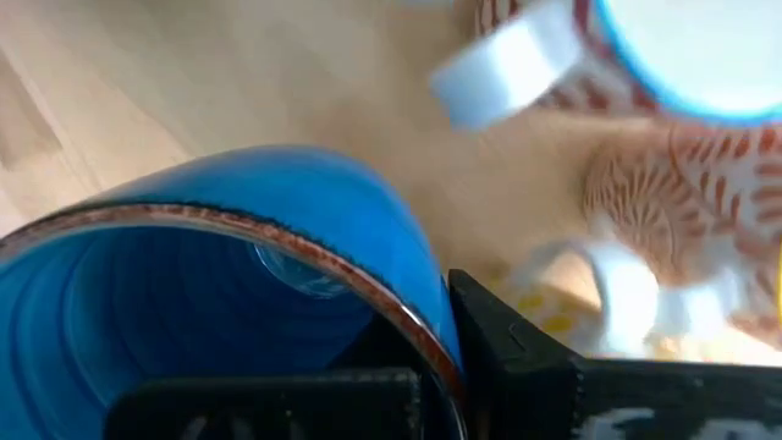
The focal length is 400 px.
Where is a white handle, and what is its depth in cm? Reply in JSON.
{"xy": [508, 67], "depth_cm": 9.1}
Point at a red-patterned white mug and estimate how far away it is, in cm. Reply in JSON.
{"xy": [615, 56], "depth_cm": 8.5}
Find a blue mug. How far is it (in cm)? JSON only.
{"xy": [221, 270], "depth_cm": 13.1}
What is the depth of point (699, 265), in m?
0.120
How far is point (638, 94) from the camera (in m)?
0.090
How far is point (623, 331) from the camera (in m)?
0.111
